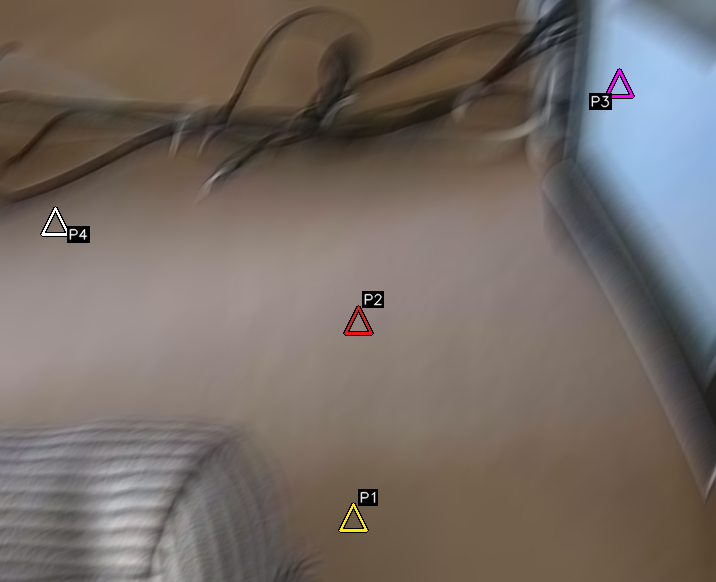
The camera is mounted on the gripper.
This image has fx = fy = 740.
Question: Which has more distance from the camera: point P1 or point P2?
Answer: Point P2

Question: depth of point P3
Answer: About 30.1 cm

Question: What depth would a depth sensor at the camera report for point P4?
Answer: About 34.3 cm

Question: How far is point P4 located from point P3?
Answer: About 27.4 cm

